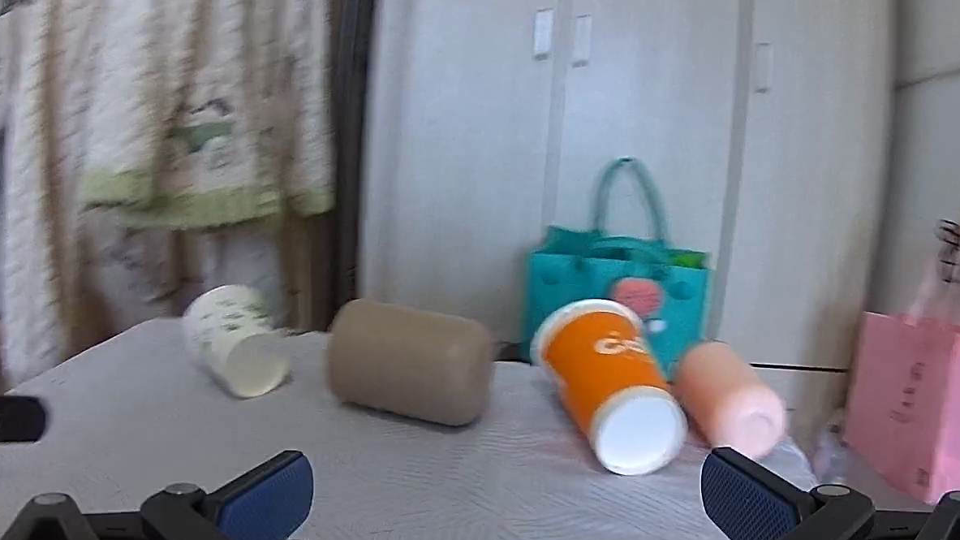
Side to side, the width of the tan cup seen at (409,374) is about 75 mm.
The object referred to as the tan cup seen at (409,374) is roughly 116 mm long.
Measured point to point, the pink cup seen at (733,399) and the orange cup seen at (612,382) are 89 mm apart.
The real width of the orange cup seen at (612,382) is roughly 71 mm.
The tan cup seen at (409,374) is at a depth of 396 mm.
